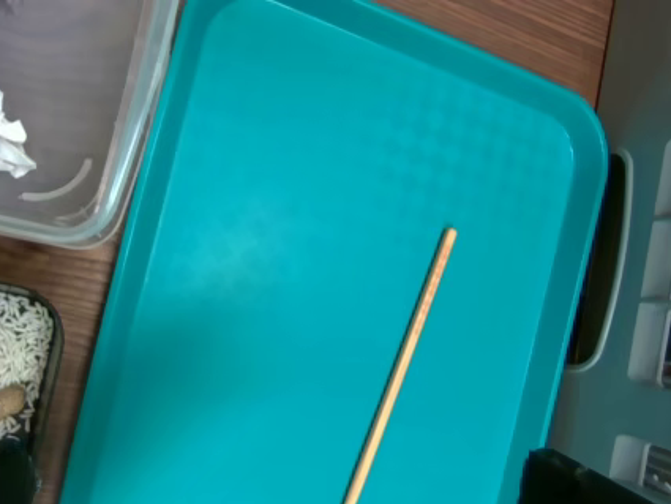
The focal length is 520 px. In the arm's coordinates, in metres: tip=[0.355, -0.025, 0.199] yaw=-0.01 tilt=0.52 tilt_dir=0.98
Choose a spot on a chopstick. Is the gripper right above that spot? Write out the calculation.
Chopstick: pixel (419, 318)
Where the gripper would land: (168, 334)
Error right in the image ~ 0.160 m
Error up in the image ~ 0.007 m
Image right, in the arm's axes = (cos(yaw), sin(yaw)) = (cos(-0.01), sin(-0.01)) = (1.000, -0.010)
Image up, in the arm's axes = (-sin(yaw), cos(yaw)) = (0.010, 1.000)
Move = error right * image right + error up * image up = 0.160 * (1.000, -0.010) + 0.007 * (0.010, 1.000) = (0.160, 0.005) m
Goal = tip + move = (0.355, -0.025) + (0.160, 0.005) = (0.515, -0.020) m
Distance to move = sqrt(0.160**2 + 0.005**2) = 0.160 m
Lined up (within 0.02 m)? 0.160 >= 0.02, so no
